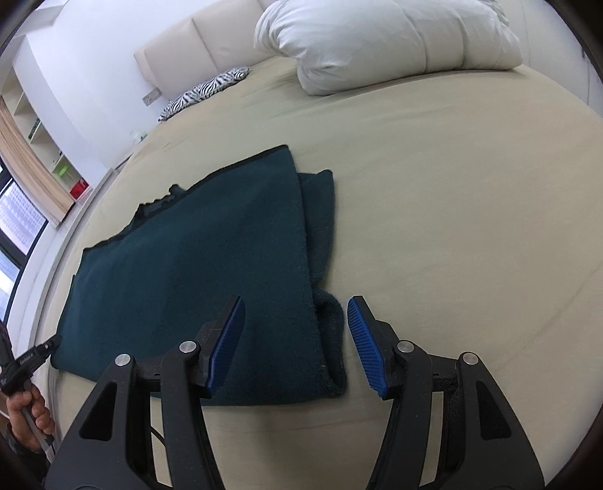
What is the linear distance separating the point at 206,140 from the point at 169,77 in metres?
1.575

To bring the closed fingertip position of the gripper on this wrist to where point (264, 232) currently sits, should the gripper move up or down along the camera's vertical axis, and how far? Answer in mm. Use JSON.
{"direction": "up", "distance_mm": 49}

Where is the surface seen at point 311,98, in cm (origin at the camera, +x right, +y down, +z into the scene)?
(2.9, -28.8, 39.1)

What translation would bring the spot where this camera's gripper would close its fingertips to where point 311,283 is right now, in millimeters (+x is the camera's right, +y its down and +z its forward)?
(9, -12, 30)

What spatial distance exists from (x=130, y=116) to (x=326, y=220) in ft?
7.731

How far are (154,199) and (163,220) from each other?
0.369ft

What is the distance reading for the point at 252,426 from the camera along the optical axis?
115 millimetres

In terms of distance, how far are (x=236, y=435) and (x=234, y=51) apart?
185.9 centimetres

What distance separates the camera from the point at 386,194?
18.3cm

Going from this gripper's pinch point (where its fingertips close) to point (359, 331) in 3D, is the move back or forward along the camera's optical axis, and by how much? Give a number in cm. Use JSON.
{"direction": "back", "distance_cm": 3.1}

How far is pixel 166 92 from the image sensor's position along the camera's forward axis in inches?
53.40

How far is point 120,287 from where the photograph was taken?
0.235 m

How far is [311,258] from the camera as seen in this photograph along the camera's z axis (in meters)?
0.173

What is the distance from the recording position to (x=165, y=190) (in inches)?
13.97

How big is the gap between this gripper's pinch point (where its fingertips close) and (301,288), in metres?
0.030

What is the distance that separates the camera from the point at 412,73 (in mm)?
344

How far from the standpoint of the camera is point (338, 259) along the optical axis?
0.531 ft

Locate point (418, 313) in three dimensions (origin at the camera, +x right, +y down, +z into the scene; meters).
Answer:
(0.070, 0.039, 0.120)

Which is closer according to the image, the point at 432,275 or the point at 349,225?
the point at 432,275

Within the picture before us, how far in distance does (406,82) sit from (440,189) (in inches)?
12.10

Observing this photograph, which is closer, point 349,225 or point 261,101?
point 349,225

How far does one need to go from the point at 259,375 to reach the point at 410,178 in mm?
196

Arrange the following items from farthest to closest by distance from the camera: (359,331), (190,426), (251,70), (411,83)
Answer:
(251,70)
(411,83)
(359,331)
(190,426)

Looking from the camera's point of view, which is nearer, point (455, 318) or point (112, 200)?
point (455, 318)

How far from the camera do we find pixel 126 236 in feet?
1.007

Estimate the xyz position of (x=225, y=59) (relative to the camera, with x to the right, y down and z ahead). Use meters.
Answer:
(-0.503, -1.320, 1.211)

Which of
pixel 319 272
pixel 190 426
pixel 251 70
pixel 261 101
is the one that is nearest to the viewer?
pixel 190 426
